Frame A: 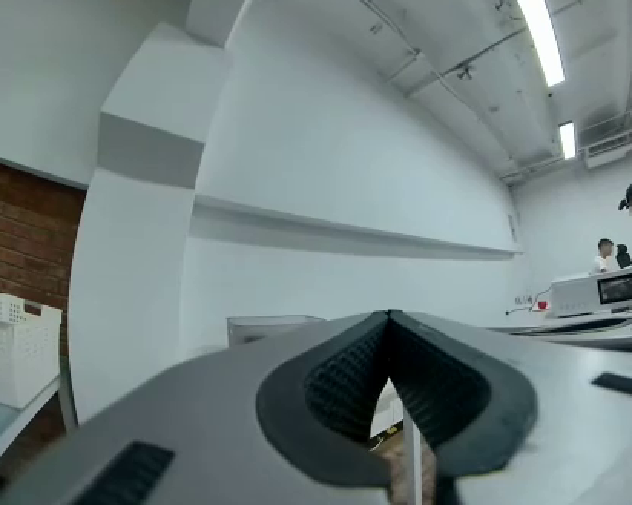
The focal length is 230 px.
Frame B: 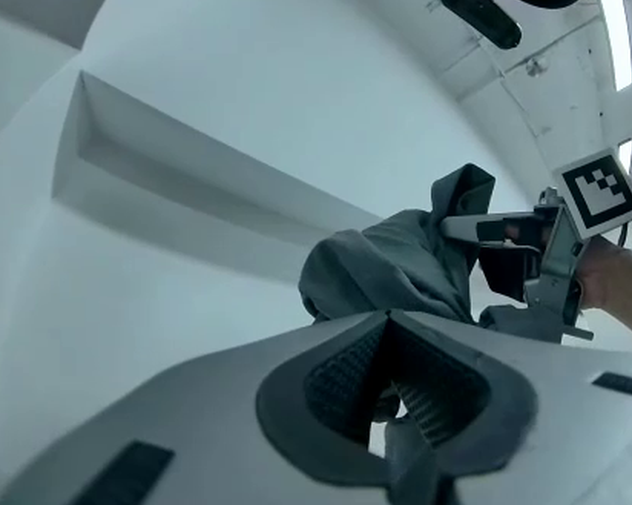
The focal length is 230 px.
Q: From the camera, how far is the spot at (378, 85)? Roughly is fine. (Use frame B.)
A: Roughly 0.7 m from the viewpoint.
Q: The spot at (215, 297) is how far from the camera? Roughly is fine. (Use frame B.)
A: I'd say 0.4 m.
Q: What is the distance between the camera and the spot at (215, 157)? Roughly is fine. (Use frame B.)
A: Approximately 0.4 m.
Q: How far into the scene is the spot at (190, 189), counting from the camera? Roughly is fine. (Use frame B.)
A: That's 0.4 m.
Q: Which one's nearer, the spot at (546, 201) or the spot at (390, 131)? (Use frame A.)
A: It's the spot at (390, 131).
